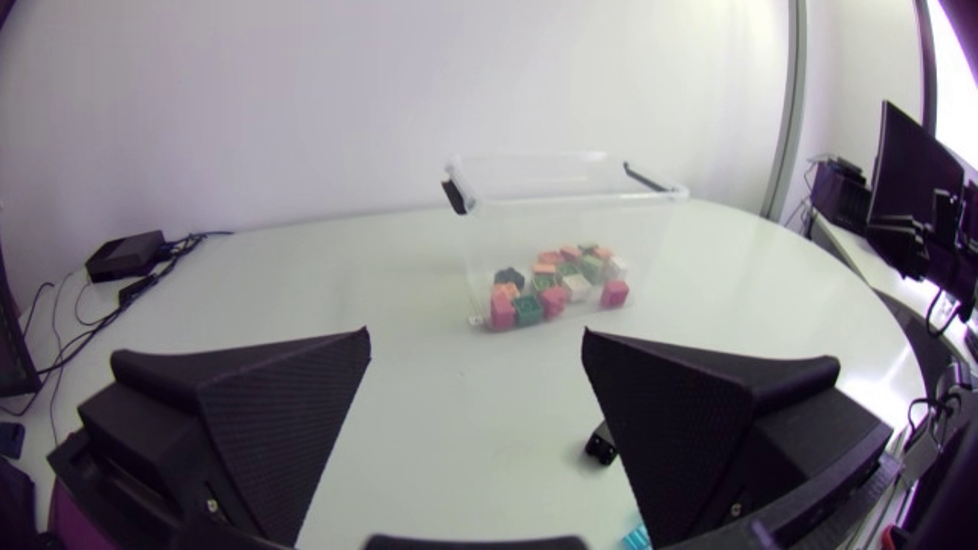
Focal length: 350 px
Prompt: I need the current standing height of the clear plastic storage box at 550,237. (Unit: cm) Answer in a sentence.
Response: I'd say 17.9 centimetres.

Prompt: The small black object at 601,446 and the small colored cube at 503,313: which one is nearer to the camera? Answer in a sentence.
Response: I'd say the small black object.

